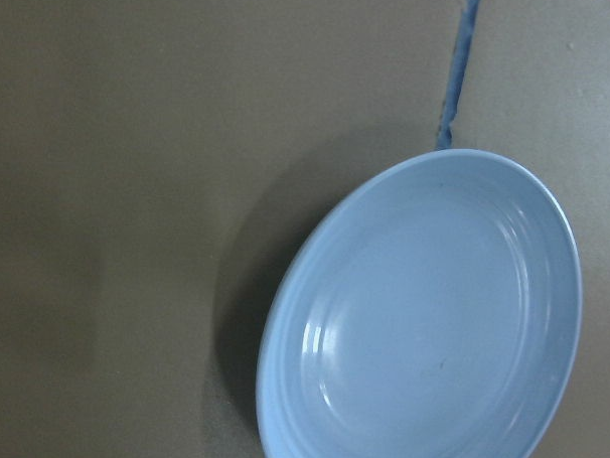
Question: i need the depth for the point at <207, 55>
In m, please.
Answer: Approximately 0.189 m.

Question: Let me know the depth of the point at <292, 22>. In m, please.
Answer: Close to 0.203 m.

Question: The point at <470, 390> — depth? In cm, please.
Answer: About 27.7 cm.

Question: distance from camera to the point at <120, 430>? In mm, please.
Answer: I'd estimate 195 mm.

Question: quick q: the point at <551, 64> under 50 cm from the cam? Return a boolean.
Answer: True

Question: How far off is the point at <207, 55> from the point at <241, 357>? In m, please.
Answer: ~0.132 m

